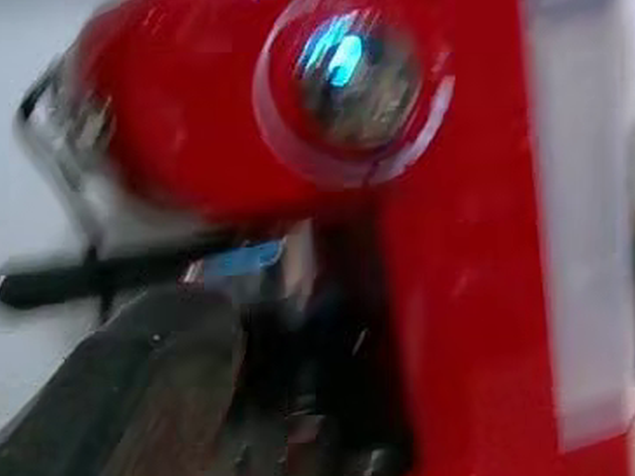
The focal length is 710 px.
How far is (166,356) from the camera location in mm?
74

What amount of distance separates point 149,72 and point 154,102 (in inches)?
0.43

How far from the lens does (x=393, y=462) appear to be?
1.093ft

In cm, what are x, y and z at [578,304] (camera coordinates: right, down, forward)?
(11.5, 2.9, 30.2)

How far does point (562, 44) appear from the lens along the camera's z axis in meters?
0.28

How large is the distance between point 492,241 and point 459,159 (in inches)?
1.48

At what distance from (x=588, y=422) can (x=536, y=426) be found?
0.087ft

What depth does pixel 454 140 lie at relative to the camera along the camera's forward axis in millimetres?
279

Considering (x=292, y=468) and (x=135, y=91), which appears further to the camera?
(x=292, y=468)

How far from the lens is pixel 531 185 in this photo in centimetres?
28.5

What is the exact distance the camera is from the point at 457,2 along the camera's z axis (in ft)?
0.89

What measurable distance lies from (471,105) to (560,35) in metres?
0.05

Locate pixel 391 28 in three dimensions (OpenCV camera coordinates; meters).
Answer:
(0.028, -0.080, 0.269)

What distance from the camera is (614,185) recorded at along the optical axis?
0.989 feet

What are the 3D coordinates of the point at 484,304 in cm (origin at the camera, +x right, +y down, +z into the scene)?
(7.1, 2.8, 29.7)

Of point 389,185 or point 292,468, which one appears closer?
point 389,185

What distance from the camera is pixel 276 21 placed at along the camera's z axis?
0.27 m

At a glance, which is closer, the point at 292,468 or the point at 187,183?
the point at 187,183

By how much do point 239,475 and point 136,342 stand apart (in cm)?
30.6

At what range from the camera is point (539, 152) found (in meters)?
0.28

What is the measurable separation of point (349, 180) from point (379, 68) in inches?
1.75
